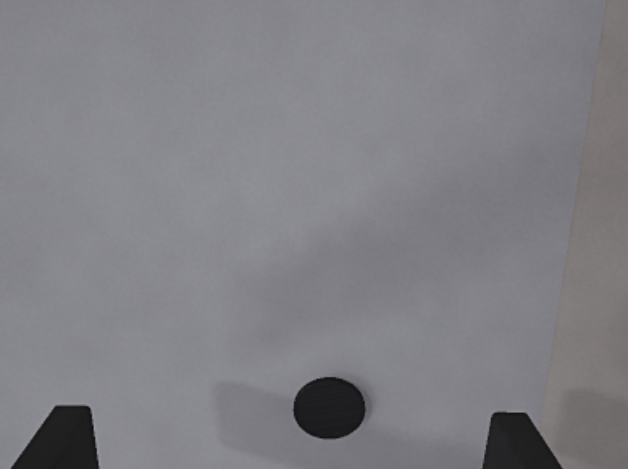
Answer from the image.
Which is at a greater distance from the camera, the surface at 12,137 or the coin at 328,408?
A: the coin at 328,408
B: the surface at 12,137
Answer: A
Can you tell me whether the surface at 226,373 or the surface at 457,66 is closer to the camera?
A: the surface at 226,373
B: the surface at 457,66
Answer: B
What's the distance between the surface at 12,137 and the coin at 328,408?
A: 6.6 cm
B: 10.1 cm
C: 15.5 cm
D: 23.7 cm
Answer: B
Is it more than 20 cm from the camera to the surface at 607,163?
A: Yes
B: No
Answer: B
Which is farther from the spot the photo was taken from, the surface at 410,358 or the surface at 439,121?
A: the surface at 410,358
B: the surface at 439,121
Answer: A
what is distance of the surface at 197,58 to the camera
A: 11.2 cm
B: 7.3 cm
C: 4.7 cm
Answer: A
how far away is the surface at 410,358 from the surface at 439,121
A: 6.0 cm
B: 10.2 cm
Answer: A
